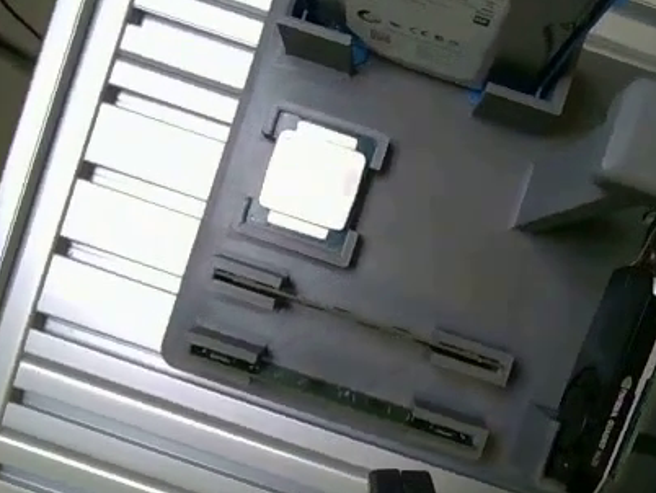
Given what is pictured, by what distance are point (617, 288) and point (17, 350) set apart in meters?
0.289

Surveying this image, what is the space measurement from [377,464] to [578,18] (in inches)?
8.45

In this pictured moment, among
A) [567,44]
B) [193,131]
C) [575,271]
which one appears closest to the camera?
[567,44]

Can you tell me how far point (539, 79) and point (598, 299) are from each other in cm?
10.7

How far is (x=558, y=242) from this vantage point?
305mm

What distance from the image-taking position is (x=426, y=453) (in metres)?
0.309

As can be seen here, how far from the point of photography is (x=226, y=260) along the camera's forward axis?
0.961ft

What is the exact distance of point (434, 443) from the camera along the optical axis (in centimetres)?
28.6

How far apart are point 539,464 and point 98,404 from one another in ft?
0.712

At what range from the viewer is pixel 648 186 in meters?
0.170

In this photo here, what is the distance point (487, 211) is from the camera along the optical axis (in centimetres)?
30.8

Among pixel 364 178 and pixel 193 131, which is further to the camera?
pixel 193 131

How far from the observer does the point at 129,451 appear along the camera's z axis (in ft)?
1.057

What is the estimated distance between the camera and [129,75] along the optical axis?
1.092 feet

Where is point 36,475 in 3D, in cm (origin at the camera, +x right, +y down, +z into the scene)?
(-15.2, 11.9, 32.8)

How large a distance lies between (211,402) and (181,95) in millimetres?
154

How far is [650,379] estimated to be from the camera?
0.227 m

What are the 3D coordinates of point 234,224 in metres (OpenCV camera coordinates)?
(-0.043, -0.010, 0.303)

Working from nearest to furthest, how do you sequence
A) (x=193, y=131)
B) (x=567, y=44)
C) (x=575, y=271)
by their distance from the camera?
(x=567, y=44)
(x=575, y=271)
(x=193, y=131)

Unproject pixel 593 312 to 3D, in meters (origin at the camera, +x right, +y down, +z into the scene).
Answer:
(0.127, 0.032, 0.301)

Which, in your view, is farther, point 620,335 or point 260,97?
point 260,97

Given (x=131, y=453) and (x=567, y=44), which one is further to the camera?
(x=131, y=453)

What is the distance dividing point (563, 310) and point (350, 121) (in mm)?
137
